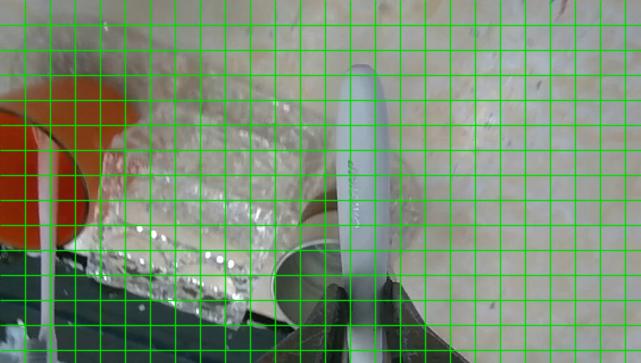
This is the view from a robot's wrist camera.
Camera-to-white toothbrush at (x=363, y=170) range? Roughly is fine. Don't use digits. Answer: Thirteen centimetres
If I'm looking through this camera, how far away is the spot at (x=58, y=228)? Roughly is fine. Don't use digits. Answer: Thirty-two centimetres
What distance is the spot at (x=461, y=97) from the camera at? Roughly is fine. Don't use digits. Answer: Thirty-three centimetres
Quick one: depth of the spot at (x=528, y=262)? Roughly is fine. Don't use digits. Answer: Thirty-eight centimetres
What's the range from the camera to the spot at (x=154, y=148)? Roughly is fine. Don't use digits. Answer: Thirty centimetres
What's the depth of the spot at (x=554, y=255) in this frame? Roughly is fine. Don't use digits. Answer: Thirty-seven centimetres
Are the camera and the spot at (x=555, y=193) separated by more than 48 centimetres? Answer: No
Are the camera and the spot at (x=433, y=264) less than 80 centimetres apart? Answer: Yes
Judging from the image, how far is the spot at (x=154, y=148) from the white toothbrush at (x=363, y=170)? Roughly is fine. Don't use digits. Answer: Twenty centimetres
